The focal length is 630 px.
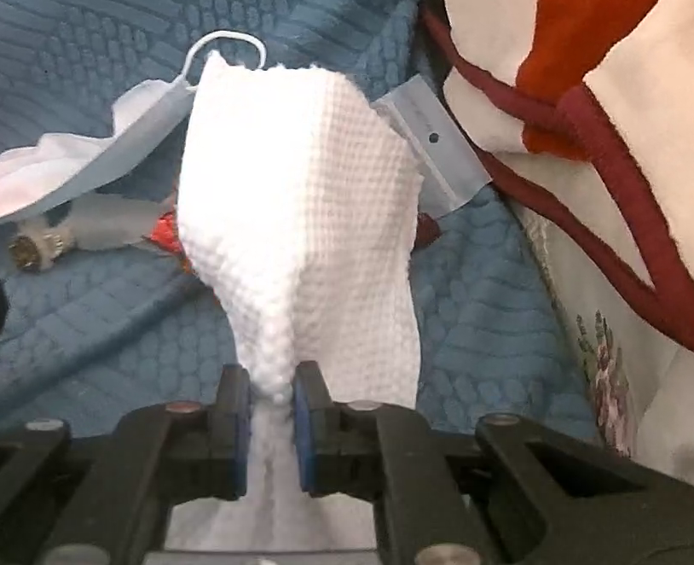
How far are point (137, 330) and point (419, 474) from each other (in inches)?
8.88

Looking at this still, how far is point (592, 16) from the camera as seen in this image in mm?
193

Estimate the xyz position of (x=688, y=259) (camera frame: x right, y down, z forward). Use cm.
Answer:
(7.7, -0.4, 12.7)

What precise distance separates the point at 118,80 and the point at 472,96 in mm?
216

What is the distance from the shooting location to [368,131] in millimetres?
185

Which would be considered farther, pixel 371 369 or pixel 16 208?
pixel 16 208

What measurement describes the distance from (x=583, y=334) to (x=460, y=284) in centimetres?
6.4

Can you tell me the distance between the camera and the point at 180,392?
259 mm

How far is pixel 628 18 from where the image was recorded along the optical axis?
175 mm

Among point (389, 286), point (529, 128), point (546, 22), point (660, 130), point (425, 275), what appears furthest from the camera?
point (425, 275)

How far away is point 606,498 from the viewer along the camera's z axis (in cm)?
6.8

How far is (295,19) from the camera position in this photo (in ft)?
1.13

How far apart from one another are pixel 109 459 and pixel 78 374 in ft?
0.68

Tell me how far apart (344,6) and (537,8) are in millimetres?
147

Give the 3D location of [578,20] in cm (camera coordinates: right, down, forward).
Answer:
(8.5, -9.0, 20.1)

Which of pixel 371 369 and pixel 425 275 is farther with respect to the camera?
pixel 425 275

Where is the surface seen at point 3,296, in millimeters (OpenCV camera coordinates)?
(-134, 7, 222)

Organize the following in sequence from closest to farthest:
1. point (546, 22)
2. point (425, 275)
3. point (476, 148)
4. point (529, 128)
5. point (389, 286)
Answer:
point (389, 286), point (546, 22), point (529, 128), point (425, 275), point (476, 148)

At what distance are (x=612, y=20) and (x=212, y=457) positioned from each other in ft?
0.59

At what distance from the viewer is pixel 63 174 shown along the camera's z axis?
306 millimetres

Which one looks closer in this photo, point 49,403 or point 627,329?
point 627,329

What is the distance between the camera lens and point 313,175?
162 mm

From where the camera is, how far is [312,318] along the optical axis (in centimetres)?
15.0
